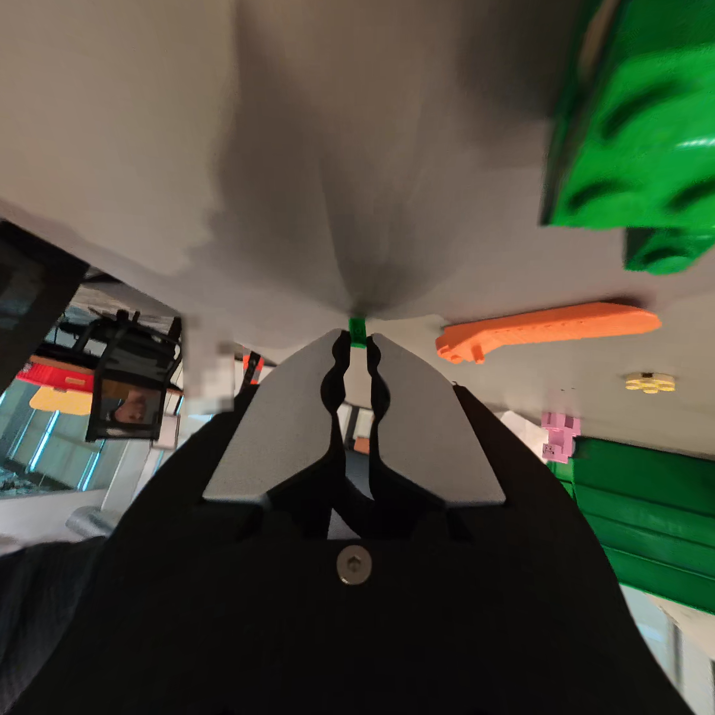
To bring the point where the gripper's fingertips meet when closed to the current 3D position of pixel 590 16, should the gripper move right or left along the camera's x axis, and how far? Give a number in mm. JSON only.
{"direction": "right", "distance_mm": 27}

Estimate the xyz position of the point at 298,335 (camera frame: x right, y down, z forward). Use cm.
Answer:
(-4.2, -1.6, 21.1)

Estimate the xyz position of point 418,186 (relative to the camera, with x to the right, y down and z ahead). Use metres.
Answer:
(0.013, -0.038, 0.067)

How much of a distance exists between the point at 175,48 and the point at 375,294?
0.279 feet

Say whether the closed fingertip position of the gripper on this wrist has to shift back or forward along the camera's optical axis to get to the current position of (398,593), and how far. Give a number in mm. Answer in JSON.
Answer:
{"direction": "back", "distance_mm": 97}

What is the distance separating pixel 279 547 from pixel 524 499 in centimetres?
5.0

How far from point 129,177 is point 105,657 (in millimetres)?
109

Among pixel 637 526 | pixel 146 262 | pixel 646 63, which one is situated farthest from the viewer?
pixel 637 526

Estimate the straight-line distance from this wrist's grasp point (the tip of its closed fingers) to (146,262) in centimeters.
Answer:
11.1

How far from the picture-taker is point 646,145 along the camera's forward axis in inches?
0.92

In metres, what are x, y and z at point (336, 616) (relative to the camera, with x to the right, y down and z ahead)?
(-0.003, 0.038, 0.044)

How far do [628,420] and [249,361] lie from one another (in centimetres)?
94.7

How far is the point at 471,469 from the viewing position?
6.9cm

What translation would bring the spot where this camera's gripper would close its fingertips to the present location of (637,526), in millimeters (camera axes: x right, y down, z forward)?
(267, 170, 142)

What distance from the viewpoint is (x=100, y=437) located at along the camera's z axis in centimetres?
162.4

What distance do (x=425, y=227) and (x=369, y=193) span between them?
0.017 meters

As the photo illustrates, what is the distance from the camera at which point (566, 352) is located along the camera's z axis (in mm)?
132

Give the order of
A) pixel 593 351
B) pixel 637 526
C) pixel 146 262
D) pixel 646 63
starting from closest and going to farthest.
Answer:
pixel 646 63 < pixel 593 351 < pixel 146 262 < pixel 637 526

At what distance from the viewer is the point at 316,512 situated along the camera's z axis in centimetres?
7.5

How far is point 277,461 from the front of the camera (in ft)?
0.232

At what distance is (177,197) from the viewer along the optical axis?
3.63 inches

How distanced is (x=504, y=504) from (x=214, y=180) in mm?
106

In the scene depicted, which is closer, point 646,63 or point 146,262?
point 646,63

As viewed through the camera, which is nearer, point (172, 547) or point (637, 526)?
point (172, 547)

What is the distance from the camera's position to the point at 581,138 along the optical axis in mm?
27

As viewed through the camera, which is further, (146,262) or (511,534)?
(146,262)

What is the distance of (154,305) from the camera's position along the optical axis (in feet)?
1.453
